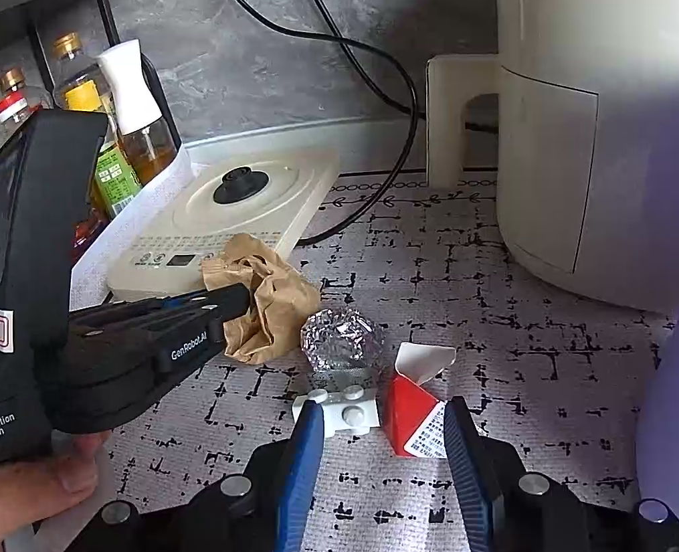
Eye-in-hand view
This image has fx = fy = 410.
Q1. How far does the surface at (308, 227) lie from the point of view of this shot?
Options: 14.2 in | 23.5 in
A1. 14.2 in

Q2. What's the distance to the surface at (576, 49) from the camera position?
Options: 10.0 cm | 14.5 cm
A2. 14.5 cm

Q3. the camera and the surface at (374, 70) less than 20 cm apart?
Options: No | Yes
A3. No

